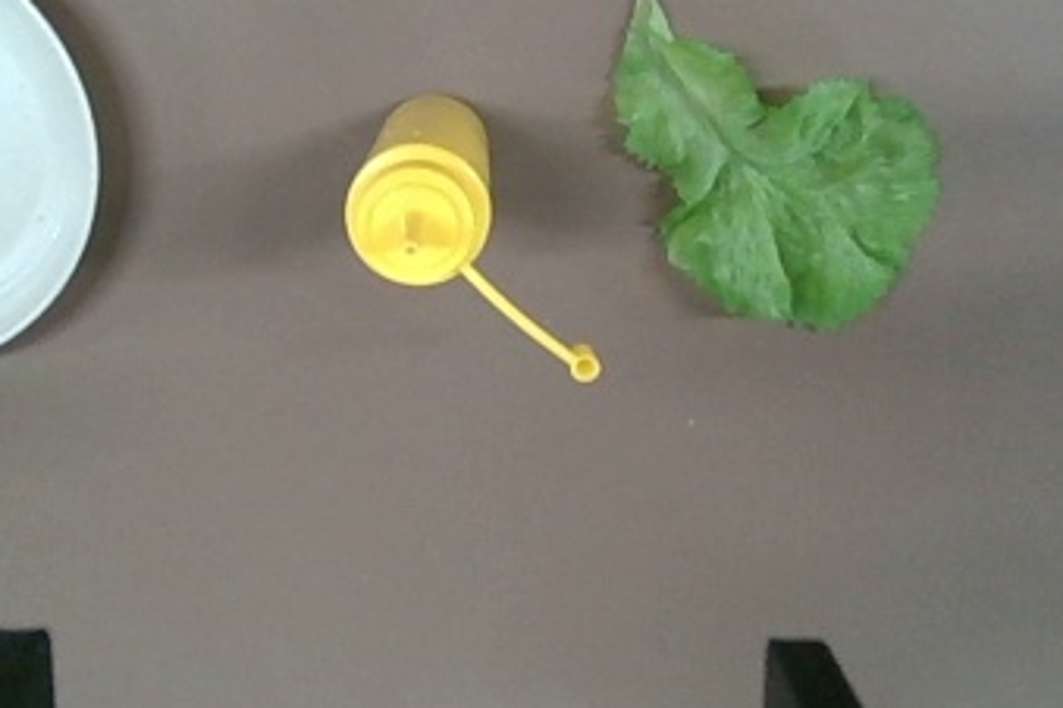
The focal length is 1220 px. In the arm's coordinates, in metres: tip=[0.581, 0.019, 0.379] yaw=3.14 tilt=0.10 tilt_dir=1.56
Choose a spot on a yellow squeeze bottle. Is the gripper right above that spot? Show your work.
Yellow squeeze bottle: pixel (418, 202)
Spot straight below the gripper: (459, 254)
Offset right in the image ≈ -0.012 m
Offset up in the image ≈ 0.018 m
Image right, in the arm's axes = (cos(yaw), sin(yaw)) = (cos(3.14), sin(3.14)) = (-1.000, 0.002)
Image up, in the arm's axes = (-sin(yaw), cos(yaw)) = (-0.002, -1.000)
Move = offset right * image right + offset up * image up = -0.012 * (-1.000, 0.002) + 0.018 * (-0.002, -1.000) = (0.012, -0.018) m
New position = tip + move = (0.581, 0.019) + (0.012, -0.018) = (0.593, 0.001) m
Distance to move = sqrt(0.012^2 + (-0.018)^2) = 0.022 m
Lined up (within 0.02 m)? 0.022 >= 0.02, so no
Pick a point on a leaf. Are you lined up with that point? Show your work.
Leaf: pixel (810, 195)
Spot straight below the gripper: (459, 254)
Offset right in the image ≈ 0.150 m
Offset up in the image ≈ -0.010 m (as if seen from straight overhead; perspective puts the point's pixel above the landing spot)
Image right, in the arm's axes = (cos(yaw), sin(yaw)) = (cos(3.14), sin(3.14)) = (-1.000, 0.002)
Image up, in the arm's axes = (-sin(yaw), cos(yaw)) = (-0.002, -1.000)
Move = offset right * image right + offset up * image up = 0.150 * (-1.000, 0.002) + (-0.010) * (-0.002, -1.000) = (-0.150, 0.010) m
New position = tip + move = (0.581, 0.019) + (-0.150, 0.010) = (0.431, 0.029) m
Distance to move = sqrt((-0.150)^2 + 0.010^2) = 0.150 m
Lined up (within 0.02 m)? 0.150 >= 0.02, so no
